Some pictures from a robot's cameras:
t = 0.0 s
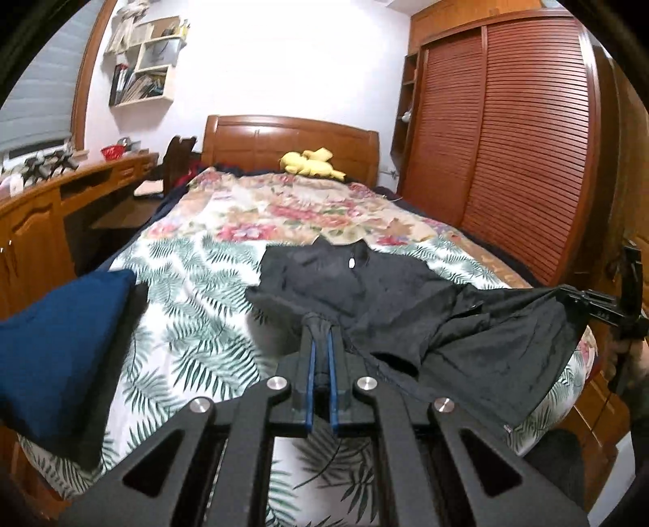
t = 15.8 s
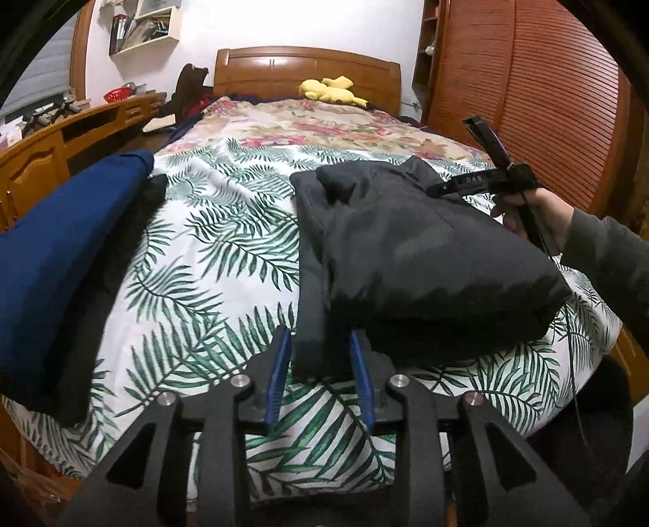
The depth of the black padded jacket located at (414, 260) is 132 millimetres.
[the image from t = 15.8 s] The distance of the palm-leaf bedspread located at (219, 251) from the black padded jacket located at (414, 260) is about 195 millimetres.
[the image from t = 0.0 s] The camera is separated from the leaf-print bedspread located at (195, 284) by 494 millimetres.
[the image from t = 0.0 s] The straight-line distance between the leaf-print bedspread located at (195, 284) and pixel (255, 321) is 186 millimetres.
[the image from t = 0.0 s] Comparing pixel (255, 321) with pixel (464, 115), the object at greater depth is pixel (464, 115).
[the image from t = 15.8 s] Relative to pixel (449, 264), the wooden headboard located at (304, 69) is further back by 1270 millimetres.
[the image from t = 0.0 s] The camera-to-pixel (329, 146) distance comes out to 1856 millimetres.
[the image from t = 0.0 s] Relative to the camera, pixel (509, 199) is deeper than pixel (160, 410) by 660 millimetres.
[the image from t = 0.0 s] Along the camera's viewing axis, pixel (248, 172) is 1615 millimetres out.
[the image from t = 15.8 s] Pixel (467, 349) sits 166 millimetres from the camera.
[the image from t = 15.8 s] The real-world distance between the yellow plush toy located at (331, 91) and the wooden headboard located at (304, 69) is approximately 317 millimetres.
